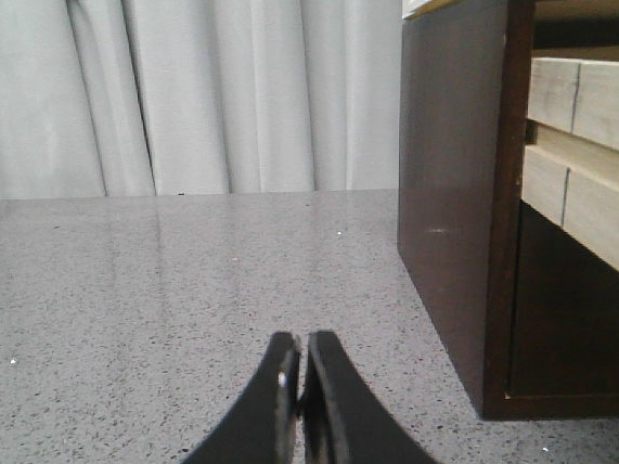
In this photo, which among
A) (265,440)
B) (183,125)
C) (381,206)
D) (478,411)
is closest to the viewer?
(265,440)

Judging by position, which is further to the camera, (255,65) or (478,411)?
(255,65)

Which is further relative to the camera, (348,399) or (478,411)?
(478,411)

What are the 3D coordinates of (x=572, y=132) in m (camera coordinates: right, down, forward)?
(0.093, -0.035, 0.192)

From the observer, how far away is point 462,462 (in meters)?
0.25

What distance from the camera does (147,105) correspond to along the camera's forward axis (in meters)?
0.71

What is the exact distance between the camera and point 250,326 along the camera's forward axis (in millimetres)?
380

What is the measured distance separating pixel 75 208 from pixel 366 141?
40.0 cm

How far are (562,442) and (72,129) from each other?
0.69m

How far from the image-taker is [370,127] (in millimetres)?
724

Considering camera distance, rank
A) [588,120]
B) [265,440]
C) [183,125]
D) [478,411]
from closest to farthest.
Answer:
1. [265,440]
2. [588,120]
3. [478,411]
4. [183,125]

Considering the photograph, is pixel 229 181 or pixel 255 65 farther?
pixel 229 181

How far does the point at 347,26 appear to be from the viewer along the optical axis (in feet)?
2.24

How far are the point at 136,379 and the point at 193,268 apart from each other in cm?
17.6

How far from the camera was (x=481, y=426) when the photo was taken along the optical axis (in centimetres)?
27.3

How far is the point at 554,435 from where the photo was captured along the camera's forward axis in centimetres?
26.5

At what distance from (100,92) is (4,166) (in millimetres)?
179

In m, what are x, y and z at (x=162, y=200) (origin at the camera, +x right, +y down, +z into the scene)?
(-0.203, -0.044, 0.735)

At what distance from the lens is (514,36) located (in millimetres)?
221

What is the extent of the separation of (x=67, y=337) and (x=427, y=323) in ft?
0.82

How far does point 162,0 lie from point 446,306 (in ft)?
1.78

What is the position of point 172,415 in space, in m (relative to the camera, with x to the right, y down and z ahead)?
(-0.073, 0.098, 0.289)

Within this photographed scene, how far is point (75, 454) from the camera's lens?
10.36 inches
